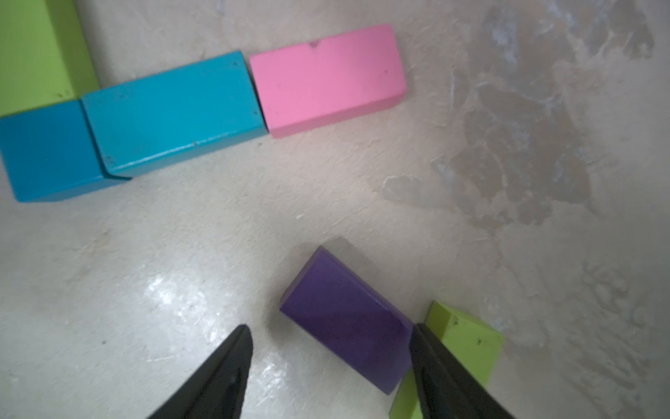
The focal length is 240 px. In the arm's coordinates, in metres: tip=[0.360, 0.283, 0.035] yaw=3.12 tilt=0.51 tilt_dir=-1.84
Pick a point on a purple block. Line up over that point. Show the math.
Purple block: at (348, 323)
Where the gripper would land: (331, 337)
Gap right in the picture ≈ 0.007 m
Gap up in the picture ≈ 0.005 m
Picture right, in the arm's axes = (cos(yaw), sin(yaw)) = (cos(3.12), sin(3.12)) = (-1.000, 0.022)
Picture up, in the arm's axes = (-sin(yaw), cos(yaw)) = (-0.022, -1.000)
Move = gap right × picture right + gap up × picture up = 0.007 × (-1.000, 0.022) + 0.005 × (-0.022, -1.000) = (-0.007, -0.005) m
New position = tip + move = (0.360, 0.283) + (-0.007, -0.005) = (0.353, 0.278) m
Length of the move = √((-0.007)² + (-0.005)²) = 0.009 m
Lined up before the move (within 0.02 m)? 0.009 < 0.02, so yes
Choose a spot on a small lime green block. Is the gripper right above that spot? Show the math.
Small lime green block: at (463, 337)
Where the gripper would land: (331, 337)
Gap right in the picture ≈ 0.060 m
Gap up in the picture ≈ -0.003 m
Picture right, in the arm's axes = (cos(yaw), sin(yaw)) = (cos(3.12), sin(3.12)) = (-1.000, 0.022)
Picture up, in the arm's axes = (-sin(yaw), cos(yaw)) = (-0.022, -1.000)
Move = gap right × picture right + gap up × picture up = 0.060 × (-1.000, 0.022) + (-0.003) × (-0.022, -1.000) = (-0.060, 0.004) m
New position = tip + move = (0.360, 0.283) + (-0.060, 0.004) = (0.300, 0.287) m
Length of the move = √((-0.060)² + 0.004²) = 0.060 m
Lined up (within 0.02 m)? 0.060 ≥ 0.02, so no
